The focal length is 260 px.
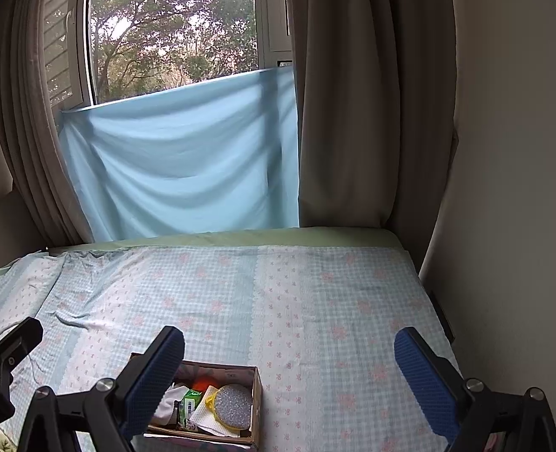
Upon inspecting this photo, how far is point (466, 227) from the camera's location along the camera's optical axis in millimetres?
712

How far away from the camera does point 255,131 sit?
1.065 meters

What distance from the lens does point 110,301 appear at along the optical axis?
77.2cm

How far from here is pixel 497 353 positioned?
18.59 inches

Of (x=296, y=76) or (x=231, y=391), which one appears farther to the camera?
(x=296, y=76)

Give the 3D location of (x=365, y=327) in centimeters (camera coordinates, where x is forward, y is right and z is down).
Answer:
(63.6, 23.9, 27.3)

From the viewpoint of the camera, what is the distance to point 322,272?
0.826 m

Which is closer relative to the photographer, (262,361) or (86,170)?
(262,361)

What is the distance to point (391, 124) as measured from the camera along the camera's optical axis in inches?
30.97

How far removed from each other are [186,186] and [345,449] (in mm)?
1205

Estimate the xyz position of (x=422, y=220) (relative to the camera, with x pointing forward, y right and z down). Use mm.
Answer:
(937, 585, -37)

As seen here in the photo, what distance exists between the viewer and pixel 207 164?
44.99 inches

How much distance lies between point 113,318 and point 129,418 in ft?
2.829

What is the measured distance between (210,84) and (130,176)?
0.612 m

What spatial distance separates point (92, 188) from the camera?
1.186 meters

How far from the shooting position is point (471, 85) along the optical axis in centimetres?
57.0

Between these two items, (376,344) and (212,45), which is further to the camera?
(212,45)

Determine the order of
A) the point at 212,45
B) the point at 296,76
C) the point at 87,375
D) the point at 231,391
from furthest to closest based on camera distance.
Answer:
the point at 212,45 → the point at 296,76 → the point at 87,375 → the point at 231,391

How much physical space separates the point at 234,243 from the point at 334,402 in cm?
68.1

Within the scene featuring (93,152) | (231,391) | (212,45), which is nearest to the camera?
(231,391)

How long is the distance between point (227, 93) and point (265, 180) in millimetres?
441

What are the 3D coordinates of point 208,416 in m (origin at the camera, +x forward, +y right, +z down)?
(0.418, -0.152, 0.391)

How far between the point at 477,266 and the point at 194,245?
1035 mm
